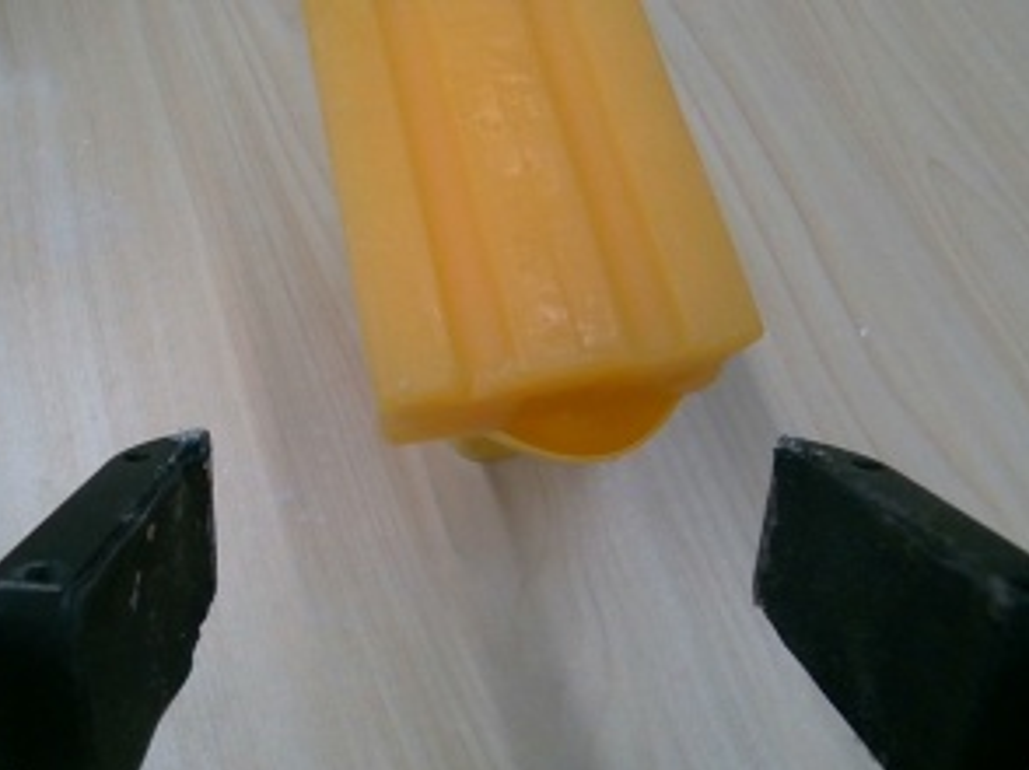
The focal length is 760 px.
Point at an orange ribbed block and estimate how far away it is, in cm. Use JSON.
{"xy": [554, 299], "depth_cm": 14.0}
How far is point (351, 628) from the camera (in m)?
0.20
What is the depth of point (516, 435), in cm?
15.4
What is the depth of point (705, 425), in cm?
22.1
